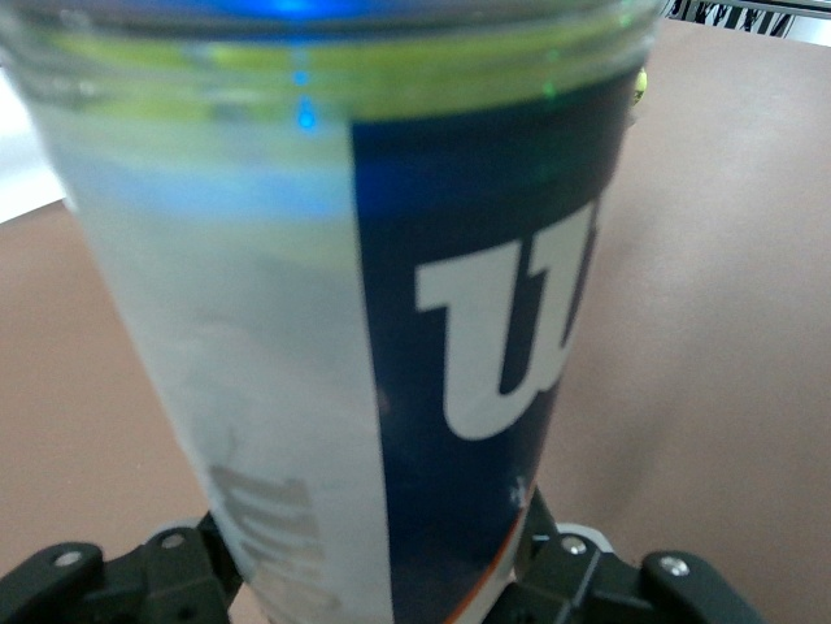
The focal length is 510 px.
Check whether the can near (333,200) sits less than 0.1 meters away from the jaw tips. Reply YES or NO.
NO.
